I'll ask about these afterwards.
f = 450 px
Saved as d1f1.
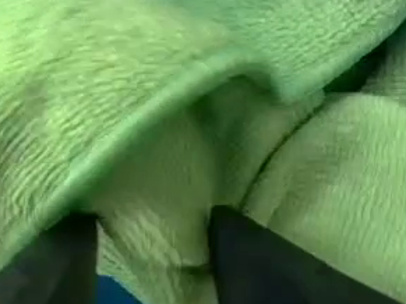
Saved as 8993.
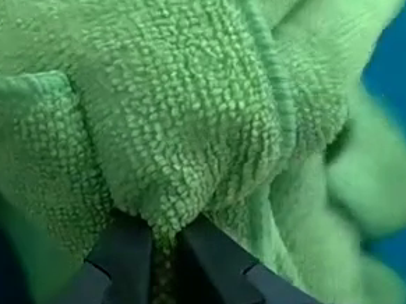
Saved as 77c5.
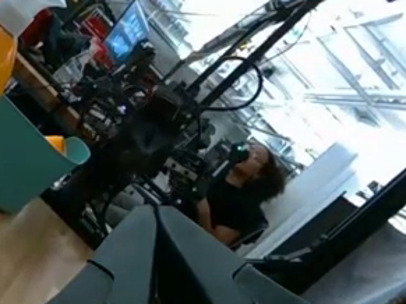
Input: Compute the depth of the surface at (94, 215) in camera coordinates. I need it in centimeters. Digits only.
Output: 80.1
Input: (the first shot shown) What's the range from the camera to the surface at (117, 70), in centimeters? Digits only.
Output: 8.7
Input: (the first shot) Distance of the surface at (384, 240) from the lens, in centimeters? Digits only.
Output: 10.6
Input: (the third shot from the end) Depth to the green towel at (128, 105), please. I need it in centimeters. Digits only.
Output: 8.6
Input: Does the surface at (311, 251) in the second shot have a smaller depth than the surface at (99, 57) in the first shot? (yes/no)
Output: no
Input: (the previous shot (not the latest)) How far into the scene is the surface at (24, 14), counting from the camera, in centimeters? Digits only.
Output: 9.9
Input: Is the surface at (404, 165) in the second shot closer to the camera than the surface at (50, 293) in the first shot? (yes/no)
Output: no
